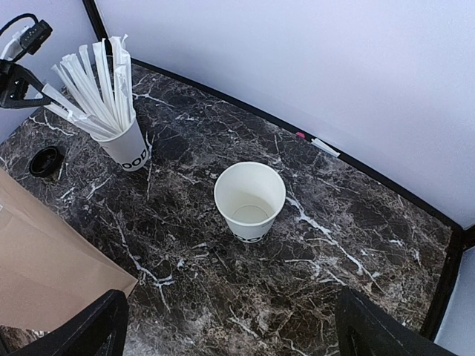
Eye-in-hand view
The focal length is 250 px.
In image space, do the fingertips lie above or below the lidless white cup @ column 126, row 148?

Below

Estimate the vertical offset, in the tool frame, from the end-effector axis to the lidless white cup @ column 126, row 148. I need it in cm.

Down by 4.4 cm

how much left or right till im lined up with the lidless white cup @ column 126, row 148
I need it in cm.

Left by 18.1 cm

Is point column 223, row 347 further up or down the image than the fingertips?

Down

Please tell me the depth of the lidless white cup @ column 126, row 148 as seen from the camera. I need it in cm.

41.2 cm

